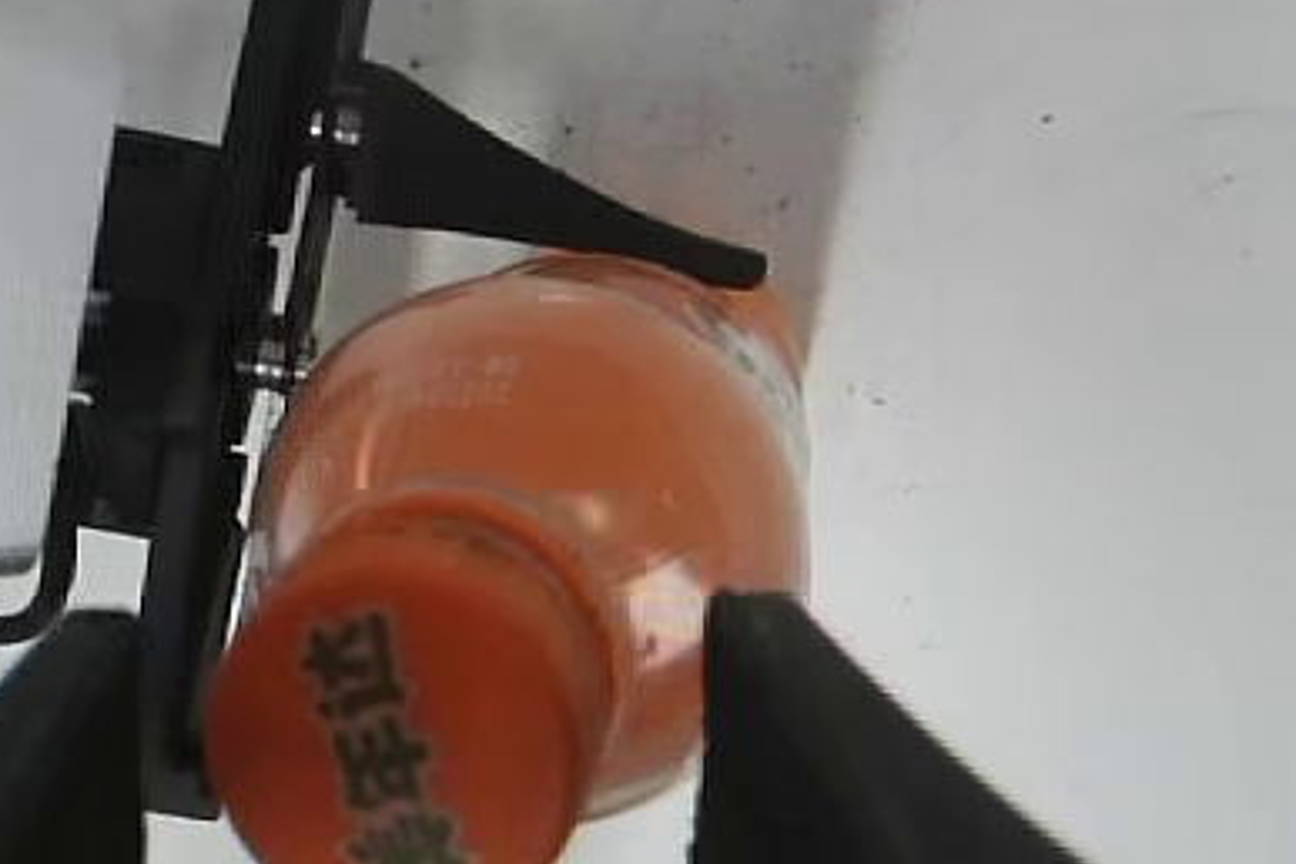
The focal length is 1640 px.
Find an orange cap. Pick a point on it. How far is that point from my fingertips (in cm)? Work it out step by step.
Where the fingertips would meet: at (424, 719), depth ≈ 12.1 cm
Orange cap: at (413, 688), depth ≈ 11.6 cm
Forward = object depth - fingertip depth = 11.6 - 12.1 = -0.5 cm
Right of the fingertips ≈ -0.1 cm
Down from the fingertips ≈ -0.3 cm
Straight-line distance = √(forward² + right² + down²) = √((-0.5)² + (-0.1)² + (-0.3)²) = 0.6 cm
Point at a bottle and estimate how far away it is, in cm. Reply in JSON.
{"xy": [517, 483], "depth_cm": 13.6}
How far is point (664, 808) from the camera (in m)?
0.358
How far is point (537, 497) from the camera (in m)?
0.133
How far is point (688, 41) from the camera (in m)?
0.340
